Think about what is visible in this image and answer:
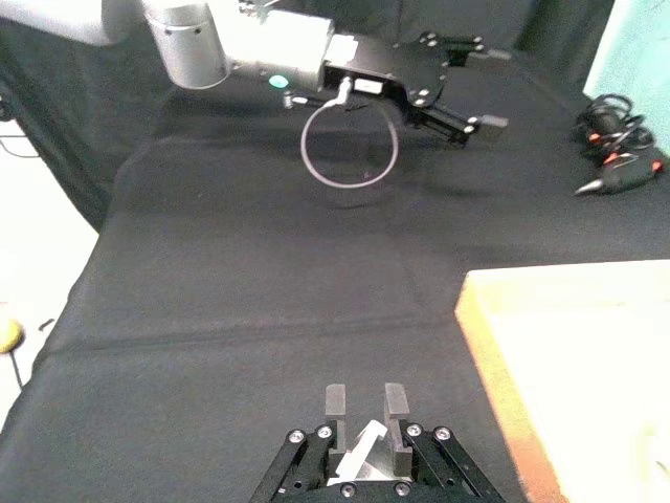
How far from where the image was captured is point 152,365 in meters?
0.257

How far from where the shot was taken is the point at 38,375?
0.249 metres

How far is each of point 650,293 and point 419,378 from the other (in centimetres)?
19.1

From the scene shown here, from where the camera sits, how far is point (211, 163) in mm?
424

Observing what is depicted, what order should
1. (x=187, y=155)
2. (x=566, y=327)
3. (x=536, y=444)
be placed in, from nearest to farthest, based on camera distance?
(x=536, y=444) < (x=566, y=327) < (x=187, y=155)

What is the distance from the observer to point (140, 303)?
29.1cm

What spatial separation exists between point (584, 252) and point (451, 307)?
14.4 centimetres

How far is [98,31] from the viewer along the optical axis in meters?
0.328

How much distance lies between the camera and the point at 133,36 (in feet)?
2.675

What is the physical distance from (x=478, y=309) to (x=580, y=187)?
25.2 cm

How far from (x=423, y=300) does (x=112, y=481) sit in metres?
0.218

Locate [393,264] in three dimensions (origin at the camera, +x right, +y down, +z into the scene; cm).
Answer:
(4.7, 1.0, 32.9)

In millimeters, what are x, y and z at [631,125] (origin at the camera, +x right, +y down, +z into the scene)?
(312, -134, 429)

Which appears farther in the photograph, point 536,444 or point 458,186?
point 458,186

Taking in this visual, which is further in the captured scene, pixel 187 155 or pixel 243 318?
pixel 187 155

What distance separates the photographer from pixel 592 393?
252 mm

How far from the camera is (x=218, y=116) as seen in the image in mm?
499

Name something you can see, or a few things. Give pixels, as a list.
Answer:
- silvery angle iron [356,459]
